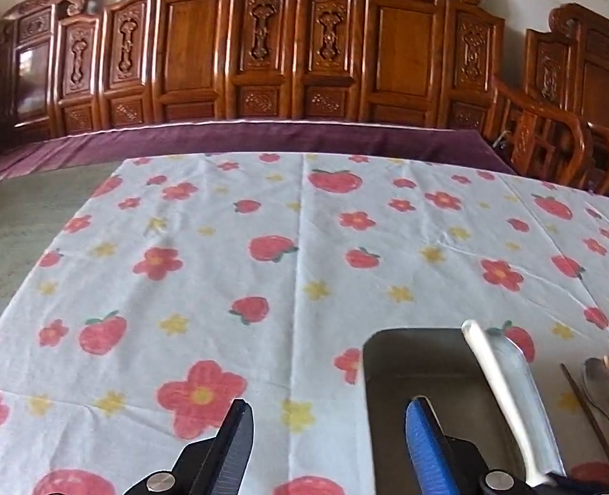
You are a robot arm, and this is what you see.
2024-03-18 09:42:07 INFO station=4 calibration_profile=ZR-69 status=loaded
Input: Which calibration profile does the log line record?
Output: ZR-69
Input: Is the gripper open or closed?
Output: It is open
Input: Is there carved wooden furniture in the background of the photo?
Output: Yes, there is carved wooden furniture in the background.
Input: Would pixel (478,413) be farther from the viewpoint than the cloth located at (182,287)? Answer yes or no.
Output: no
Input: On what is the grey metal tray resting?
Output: On the patterned tablecloth
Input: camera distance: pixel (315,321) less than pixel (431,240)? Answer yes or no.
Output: yes
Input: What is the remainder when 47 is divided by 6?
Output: The remainder is 5.
